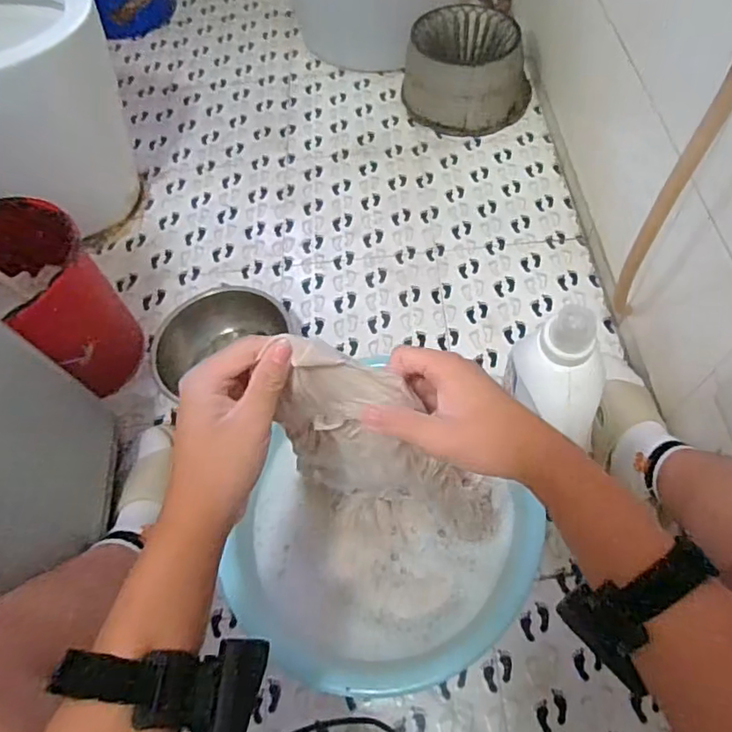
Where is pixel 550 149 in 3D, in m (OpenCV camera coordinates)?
(0.413, -0.482, 1.156)

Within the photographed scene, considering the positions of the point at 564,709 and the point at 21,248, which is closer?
the point at 564,709

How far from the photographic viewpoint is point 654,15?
65.0 cm

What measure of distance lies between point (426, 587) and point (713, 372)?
1.440ft

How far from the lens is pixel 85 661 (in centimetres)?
33.6

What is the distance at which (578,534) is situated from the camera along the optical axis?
344mm

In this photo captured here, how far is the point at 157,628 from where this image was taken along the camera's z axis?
0.339 m

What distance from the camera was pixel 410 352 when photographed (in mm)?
402

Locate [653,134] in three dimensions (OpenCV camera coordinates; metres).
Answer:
(0.403, -0.324, 0.712)

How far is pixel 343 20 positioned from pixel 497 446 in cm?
131.5

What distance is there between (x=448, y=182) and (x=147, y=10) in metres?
0.982

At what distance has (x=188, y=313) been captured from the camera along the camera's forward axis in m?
0.989

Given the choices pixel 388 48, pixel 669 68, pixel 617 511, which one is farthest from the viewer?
pixel 388 48

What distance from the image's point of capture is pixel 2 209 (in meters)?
0.877

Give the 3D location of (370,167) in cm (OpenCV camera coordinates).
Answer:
(1.4, -44.2, 120.3)

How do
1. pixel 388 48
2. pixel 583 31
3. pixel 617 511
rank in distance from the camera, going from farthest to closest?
pixel 388 48
pixel 583 31
pixel 617 511

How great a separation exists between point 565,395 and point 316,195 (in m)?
0.760

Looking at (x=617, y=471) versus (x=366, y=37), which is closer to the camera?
(x=617, y=471)

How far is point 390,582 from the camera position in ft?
2.028

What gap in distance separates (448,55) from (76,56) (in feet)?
2.425

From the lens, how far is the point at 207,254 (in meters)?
1.144

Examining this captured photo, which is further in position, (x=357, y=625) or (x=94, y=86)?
(x=94, y=86)

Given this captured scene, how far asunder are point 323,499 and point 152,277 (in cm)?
66.6
